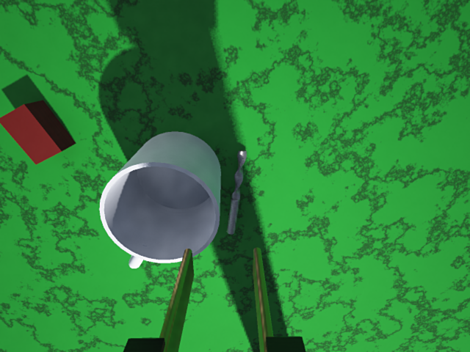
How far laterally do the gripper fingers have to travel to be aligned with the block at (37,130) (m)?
left 0.157
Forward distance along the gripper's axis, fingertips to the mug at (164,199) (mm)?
102
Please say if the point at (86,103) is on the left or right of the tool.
left
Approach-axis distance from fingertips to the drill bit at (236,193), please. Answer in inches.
4.0
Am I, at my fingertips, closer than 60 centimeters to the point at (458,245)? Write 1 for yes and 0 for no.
1
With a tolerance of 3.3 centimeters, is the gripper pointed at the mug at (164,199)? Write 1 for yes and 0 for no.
0
